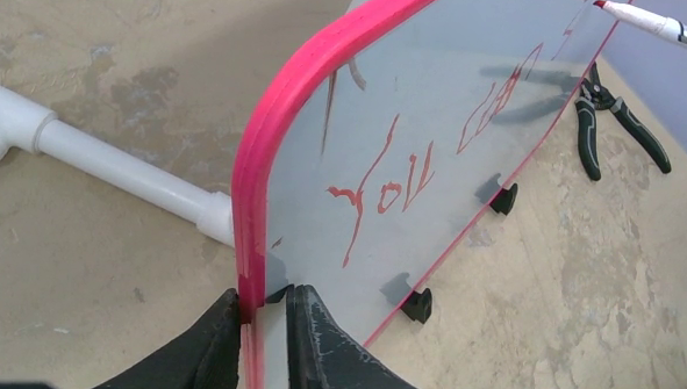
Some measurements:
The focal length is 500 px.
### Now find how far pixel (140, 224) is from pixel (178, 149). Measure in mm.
70 millimeters

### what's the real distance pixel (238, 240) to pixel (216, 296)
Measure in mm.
262 millimeters

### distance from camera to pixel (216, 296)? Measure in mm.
355 millimeters

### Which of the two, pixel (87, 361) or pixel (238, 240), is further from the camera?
pixel (87, 361)

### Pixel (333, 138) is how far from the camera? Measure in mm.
122 millimeters

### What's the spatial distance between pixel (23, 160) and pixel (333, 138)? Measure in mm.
312 millimeters

